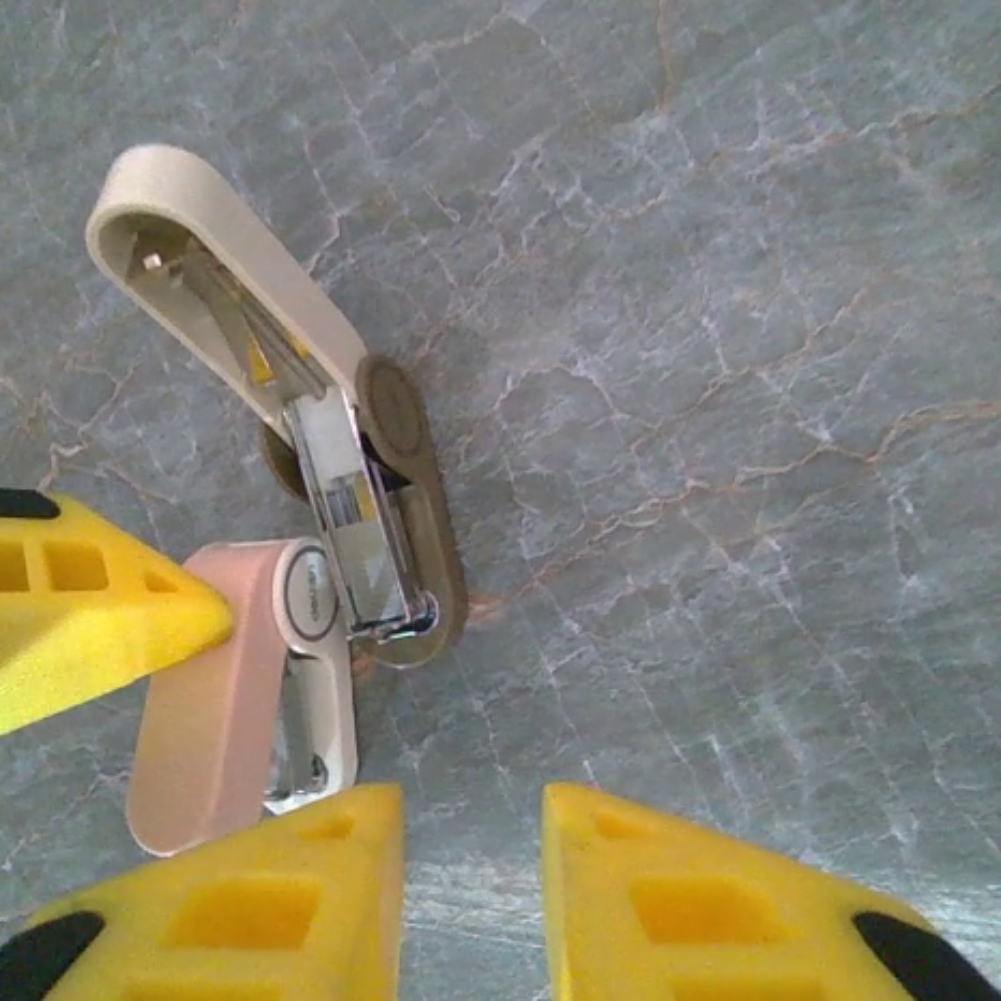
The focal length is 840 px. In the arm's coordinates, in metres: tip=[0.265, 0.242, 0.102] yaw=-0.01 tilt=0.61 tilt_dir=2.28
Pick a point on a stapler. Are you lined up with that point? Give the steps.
Stapler: at (346, 484)
Going straight down, the gripper lands at: (652, 678)
Error right in the picture ≈ -0.059 m
Error up in the picture ≈ 0.040 m
Picture right, in the arm's axes = (cos(yaw), sin(yaw)) = (cos(-0.01), sin(-0.01)) = (1.000, -0.010)
Picture up, in the arm's axes = (-sin(yaw), cos(yaw)) = (0.010, 1.000)
Move = error right * picture right + error up * picture up = -0.059 * (1.000, -0.010) + 0.040 * (0.010, 1.000) = (-0.059, 0.041) m
Target = tip + move = (0.265, 0.242) + (-0.059, 0.041) = (0.206, 0.283) m
Length of the move = sqrt((-0.059)^2 + 0.041^2) = 0.072 m
Lined up (within 0.02 m)? 0.072 >= 0.02, so no
